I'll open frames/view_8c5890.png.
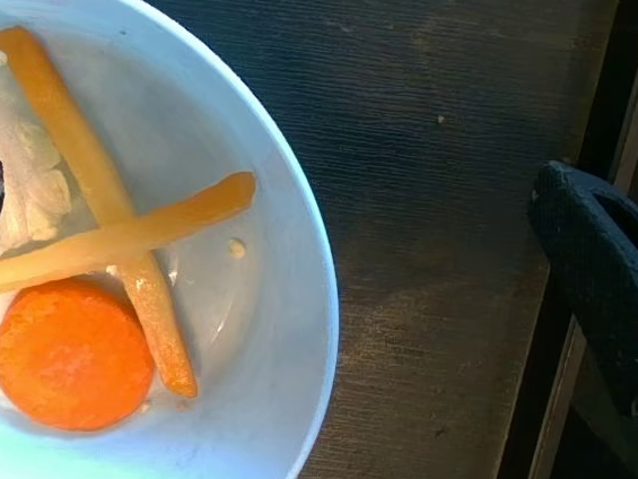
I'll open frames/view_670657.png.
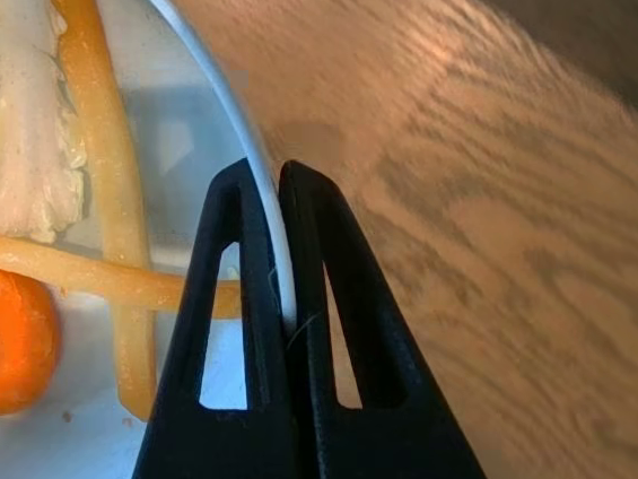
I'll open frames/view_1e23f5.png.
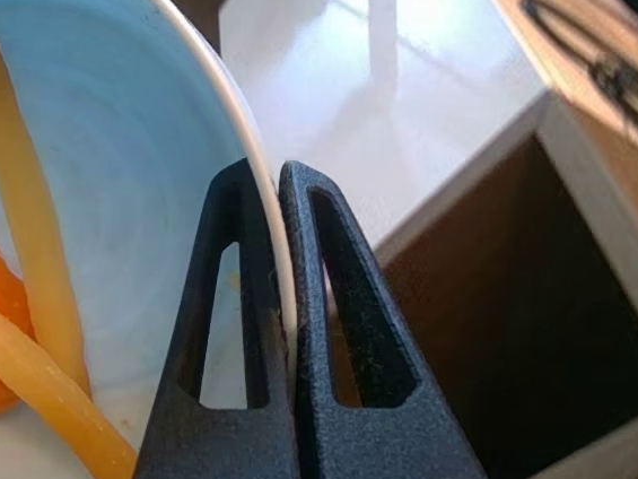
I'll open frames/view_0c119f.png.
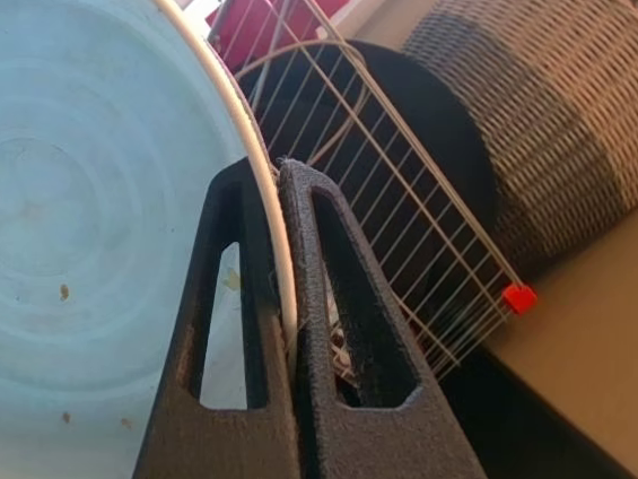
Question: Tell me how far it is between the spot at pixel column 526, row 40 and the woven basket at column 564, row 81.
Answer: Approximately 2.8 in

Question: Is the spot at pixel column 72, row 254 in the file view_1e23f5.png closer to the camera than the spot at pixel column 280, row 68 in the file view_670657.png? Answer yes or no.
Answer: Yes

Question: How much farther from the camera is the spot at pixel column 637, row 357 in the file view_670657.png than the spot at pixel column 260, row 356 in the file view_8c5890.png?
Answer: 16.6 in

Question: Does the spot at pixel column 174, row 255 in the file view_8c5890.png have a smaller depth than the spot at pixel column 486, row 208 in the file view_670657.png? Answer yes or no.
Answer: Yes

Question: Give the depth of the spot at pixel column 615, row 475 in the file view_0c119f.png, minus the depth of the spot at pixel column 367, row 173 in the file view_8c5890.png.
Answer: 24.7 in

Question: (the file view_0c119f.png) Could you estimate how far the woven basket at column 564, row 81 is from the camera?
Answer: Approximately 36.4 in

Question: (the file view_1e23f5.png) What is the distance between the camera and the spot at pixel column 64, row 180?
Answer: Approximately 5.6 in

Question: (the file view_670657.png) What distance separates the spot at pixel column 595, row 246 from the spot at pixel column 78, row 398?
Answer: Approximately 18.4 in

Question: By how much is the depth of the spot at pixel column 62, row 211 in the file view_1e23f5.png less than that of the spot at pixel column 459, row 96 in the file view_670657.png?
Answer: 14.6 in

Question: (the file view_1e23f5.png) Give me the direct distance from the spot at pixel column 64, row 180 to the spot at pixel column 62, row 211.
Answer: Approximately 0.3 in

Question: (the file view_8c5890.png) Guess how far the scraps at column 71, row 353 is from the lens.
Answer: Approximately 6.2 in

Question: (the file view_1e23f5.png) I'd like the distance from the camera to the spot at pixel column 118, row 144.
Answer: Approximately 5.4 in

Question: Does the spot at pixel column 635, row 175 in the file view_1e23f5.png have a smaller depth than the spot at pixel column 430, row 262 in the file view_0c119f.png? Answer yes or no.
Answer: Yes

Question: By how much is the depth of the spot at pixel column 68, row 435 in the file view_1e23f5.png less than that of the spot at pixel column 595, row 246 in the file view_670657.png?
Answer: 16.2 in

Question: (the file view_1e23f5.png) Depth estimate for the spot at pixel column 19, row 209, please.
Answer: Approximately 5.5 in

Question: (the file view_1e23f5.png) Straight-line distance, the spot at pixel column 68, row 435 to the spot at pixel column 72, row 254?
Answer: Approximately 1.4 in

